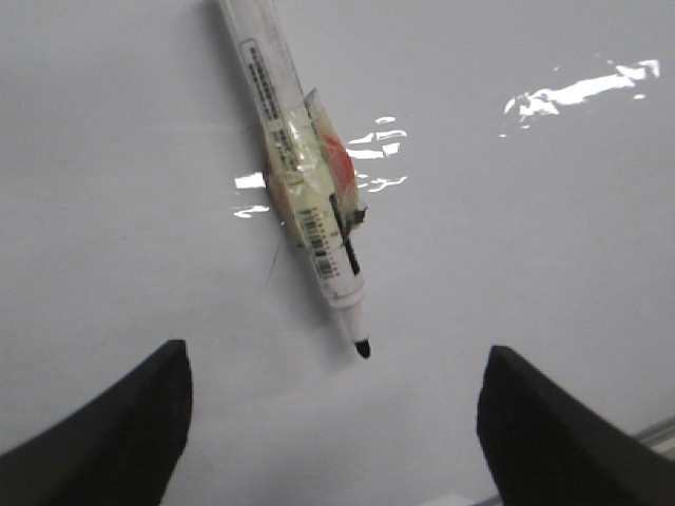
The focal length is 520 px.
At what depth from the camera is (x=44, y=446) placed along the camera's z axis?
73 millimetres

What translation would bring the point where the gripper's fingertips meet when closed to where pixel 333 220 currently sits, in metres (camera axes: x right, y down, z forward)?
(-0.001, -0.037, 0.051)

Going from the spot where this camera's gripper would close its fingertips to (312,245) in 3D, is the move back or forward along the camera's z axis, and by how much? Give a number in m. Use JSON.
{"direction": "forward", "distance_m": 0.052}

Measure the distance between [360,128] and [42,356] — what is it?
13.3cm

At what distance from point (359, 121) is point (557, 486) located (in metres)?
0.136

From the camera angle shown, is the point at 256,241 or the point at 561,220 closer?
the point at 256,241

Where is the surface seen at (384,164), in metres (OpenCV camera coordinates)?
(0.017, -0.025, 0.194)

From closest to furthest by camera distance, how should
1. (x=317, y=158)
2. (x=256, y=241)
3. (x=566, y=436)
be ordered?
(x=566, y=436), (x=317, y=158), (x=256, y=241)

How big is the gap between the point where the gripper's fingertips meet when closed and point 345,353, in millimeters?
86

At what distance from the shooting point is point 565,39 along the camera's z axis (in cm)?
20.2

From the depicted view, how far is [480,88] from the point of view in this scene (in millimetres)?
197

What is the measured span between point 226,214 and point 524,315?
129 mm

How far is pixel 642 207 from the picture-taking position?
222 millimetres

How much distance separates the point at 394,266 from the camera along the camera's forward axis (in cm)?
20.1

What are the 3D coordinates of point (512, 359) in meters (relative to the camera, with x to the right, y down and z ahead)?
(0.035, 0.025, 0.104)

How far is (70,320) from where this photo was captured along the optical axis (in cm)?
17.5

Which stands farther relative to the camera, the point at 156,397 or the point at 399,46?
the point at 399,46

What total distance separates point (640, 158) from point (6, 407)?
0.255 m

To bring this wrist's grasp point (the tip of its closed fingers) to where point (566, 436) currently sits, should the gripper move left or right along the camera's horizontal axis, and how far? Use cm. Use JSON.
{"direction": "right", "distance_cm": 3.5}

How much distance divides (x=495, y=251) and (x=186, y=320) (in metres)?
0.122

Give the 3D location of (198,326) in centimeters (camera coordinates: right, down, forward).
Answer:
(-5.0, 3.4, 18.5)

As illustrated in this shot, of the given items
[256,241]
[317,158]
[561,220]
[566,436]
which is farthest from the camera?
[561,220]

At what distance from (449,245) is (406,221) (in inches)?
0.82

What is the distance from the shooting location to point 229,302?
187 millimetres

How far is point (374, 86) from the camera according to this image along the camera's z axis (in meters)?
0.188

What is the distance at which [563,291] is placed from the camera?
0.221 meters

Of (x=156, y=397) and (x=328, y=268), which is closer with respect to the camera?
(x=156, y=397)
